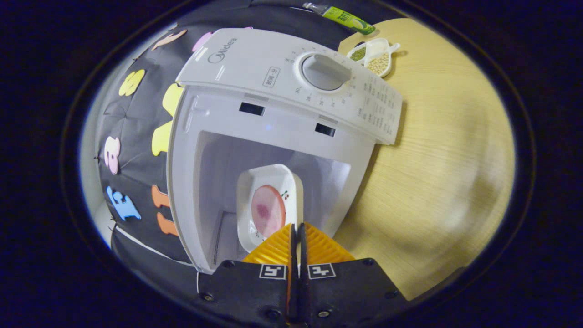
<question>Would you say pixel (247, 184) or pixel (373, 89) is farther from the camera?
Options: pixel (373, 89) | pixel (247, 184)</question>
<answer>pixel (247, 184)</answer>
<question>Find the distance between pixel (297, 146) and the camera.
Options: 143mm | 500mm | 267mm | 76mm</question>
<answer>143mm</answer>
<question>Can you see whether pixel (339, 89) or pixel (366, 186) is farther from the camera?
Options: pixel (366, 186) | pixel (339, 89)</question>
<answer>pixel (366, 186)</answer>
